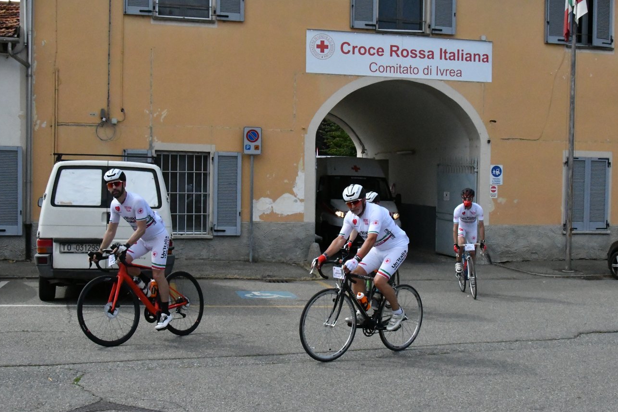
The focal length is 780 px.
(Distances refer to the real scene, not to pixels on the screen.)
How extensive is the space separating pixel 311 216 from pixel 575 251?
6.50 meters

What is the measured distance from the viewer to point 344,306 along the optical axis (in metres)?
7.37

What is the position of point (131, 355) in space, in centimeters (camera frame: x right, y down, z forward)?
(-168, 141, 745)

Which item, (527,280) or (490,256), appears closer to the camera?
(527,280)

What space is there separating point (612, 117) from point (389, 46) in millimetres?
5718

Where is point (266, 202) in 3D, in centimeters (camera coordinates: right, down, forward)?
(-91, -7, 1658)

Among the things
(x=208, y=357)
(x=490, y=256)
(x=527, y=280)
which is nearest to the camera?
(x=208, y=357)

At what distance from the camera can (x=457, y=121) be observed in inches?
717

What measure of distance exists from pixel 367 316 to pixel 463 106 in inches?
425

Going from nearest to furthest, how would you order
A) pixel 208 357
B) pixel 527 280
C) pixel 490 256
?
pixel 208 357
pixel 527 280
pixel 490 256

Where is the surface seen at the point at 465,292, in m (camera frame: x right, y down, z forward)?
(2.61, 1.44, 13.00)

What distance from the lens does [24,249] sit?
1541 cm

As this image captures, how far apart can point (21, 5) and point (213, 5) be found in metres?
3.73

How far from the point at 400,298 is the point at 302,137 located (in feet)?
29.9

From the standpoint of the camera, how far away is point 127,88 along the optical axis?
52.0ft

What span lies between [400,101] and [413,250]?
389 centimetres

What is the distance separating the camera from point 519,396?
619 cm

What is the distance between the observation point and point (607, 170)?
60.1ft

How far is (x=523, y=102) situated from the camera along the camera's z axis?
699 inches

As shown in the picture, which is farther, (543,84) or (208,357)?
(543,84)

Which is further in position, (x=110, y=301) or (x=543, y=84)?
(x=543, y=84)

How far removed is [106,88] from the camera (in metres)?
15.7

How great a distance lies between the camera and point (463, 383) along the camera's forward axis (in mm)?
6592
